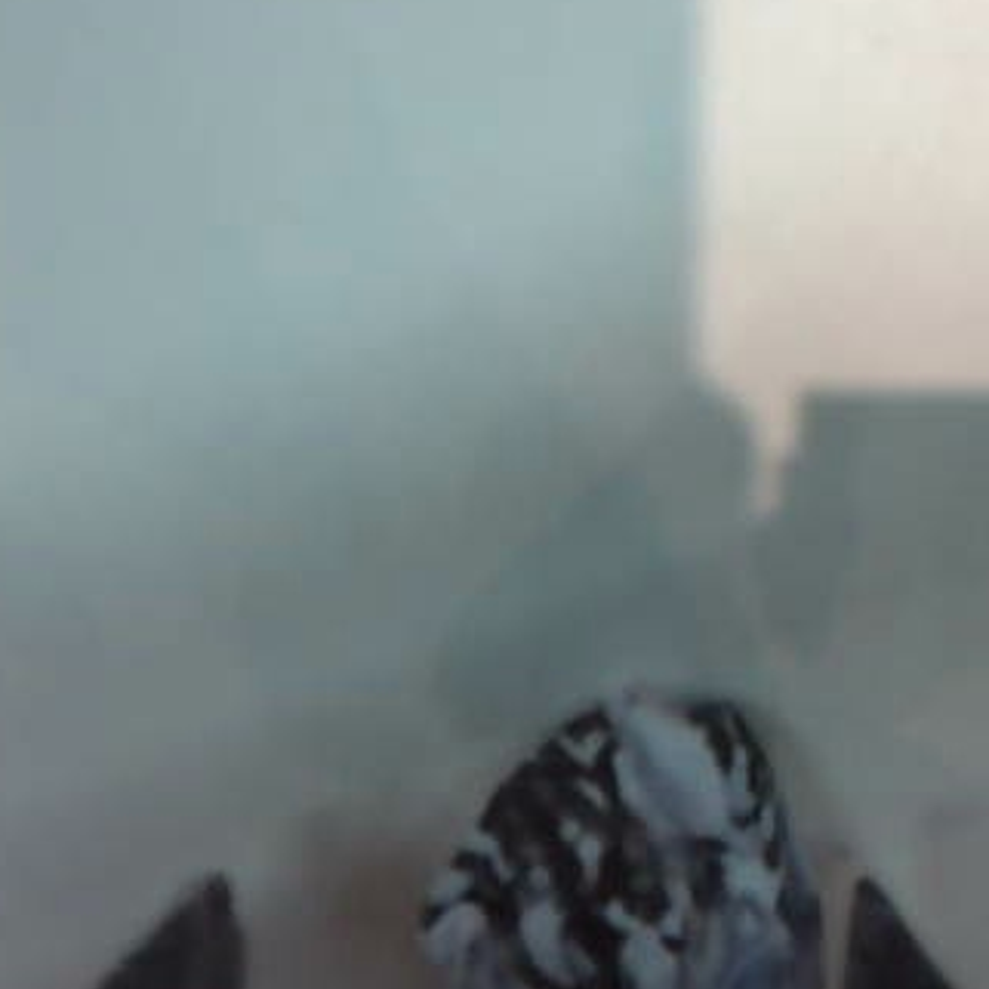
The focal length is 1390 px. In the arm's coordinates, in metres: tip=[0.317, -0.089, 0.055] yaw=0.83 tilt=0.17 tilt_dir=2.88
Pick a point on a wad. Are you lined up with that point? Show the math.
Wad: pixel (633, 882)
Where the gripper would land: (555, 861)
Error right in the image ≈ 0.006 m
Error up in the image ≈ -0.001 m
Image right, in the arm's axes = (cos(yaw), sin(yaw)) = (cos(0.83), sin(0.83)) = (0.675, 0.738)
Image up, in the arm's axes = (-sin(yaw), cos(yaw)) = (-0.738, 0.675)
Move = error right · image right + error up · image up = 0.006 · (0.675, 0.738) + (-0.001) · (-0.738, 0.675) = (0.005, 0.004) m
Target = tip + move = (0.317, -0.089) + (0.005, 0.004) = (0.322, -0.085) m
Length of the move = √(0.005² + 0.004²) = 0.006 m
Lined up (within 0.02 m)? 0.006 < 0.02, so yes
